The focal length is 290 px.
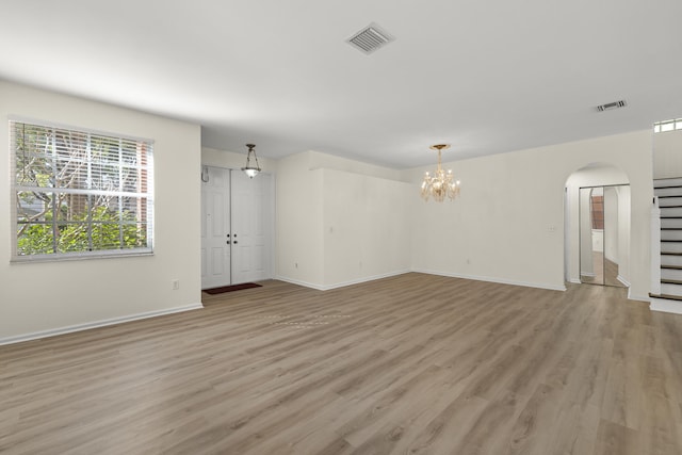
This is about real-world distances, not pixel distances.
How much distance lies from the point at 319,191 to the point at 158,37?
3.75 m

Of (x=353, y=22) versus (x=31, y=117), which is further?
(x=31, y=117)

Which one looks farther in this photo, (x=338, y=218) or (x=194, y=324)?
(x=338, y=218)

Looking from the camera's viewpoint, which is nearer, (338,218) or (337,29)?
(337,29)

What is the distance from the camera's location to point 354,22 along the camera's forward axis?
2.31m

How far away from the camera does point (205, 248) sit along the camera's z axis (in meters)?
6.07

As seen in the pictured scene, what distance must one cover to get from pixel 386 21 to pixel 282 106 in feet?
6.56

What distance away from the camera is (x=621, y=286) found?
596 cm

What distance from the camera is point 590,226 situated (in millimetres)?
7133

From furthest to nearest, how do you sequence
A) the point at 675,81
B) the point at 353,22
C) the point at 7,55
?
1. the point at 675,81
2. the point at 7,55
3. the point at 353,22

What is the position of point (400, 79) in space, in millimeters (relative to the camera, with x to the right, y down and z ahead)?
(652, -1634, 3227)

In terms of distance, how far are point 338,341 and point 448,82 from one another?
3.18 meters

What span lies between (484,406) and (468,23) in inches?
115

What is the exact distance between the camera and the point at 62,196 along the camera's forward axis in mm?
3572

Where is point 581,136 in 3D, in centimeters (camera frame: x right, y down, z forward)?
(440, -166, 536)

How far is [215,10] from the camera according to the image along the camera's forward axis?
2.16 m

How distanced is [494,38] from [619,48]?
121 centimetres

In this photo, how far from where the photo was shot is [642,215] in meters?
4.95

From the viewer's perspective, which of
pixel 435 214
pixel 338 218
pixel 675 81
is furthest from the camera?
pixel 435 214

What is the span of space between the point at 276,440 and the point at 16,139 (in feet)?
14.1

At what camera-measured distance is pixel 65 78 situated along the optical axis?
3.16 m

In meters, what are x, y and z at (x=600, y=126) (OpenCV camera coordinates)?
(4.23, -1.65, 4.77)

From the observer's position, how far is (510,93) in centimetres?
356
